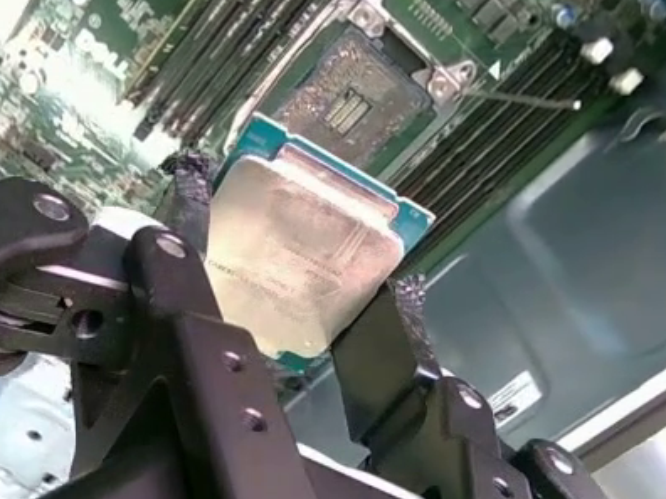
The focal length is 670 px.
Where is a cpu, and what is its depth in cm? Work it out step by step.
Position in the image: (295, 254)
Opposite edges: (211, 200), (370, 297)
Size in the image = √((370 - 211)² + (297 - 200)²) = 186 px
Actual size ≈ 4.2 cm
Distance = focal length × actual size / size in the image = 670 × 4.2 / 186 = 15.1 cm
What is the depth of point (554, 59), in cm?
28.6
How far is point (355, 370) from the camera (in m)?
0.146
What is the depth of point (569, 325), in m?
0.249
